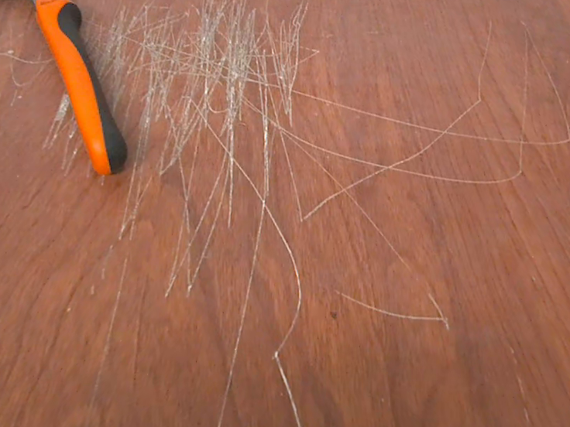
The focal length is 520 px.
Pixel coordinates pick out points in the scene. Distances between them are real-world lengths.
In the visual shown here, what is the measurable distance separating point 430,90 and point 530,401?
154 millimetres

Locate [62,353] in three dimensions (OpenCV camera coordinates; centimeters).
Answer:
(-7.0, 4.1, 17.9)

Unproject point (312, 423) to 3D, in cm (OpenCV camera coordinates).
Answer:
(1.0, 6.2, 17.0)

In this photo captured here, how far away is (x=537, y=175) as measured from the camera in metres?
0.242

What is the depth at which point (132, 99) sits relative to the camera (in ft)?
0.808

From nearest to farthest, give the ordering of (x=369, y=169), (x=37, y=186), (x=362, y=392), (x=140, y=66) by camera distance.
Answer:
(x=362, y=392) < (x=37, y=186) < (x=369, y=169) < (x=140, y=66)

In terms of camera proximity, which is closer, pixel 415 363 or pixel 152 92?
pixel 415 363

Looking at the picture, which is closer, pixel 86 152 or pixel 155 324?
pixel 155 324

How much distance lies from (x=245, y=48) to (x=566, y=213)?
7.02 inches

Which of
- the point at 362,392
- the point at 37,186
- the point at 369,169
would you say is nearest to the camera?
the point at 362,392

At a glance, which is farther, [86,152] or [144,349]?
[86,152]

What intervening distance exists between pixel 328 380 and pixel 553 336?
0.090 meters

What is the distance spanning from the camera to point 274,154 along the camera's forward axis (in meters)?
0.235

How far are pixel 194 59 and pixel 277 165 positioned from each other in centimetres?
7.6

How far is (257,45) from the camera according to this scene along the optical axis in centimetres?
28.0

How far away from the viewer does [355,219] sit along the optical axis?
218 millimetres

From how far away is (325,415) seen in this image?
17.2cm

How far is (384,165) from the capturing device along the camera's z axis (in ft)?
0.776

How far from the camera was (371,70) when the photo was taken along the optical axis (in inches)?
10.88

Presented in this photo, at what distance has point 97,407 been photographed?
0.557 feet

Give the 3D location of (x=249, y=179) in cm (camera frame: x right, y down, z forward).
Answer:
(-1.4, -1.4, 22.5)

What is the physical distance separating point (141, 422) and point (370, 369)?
7.5cm
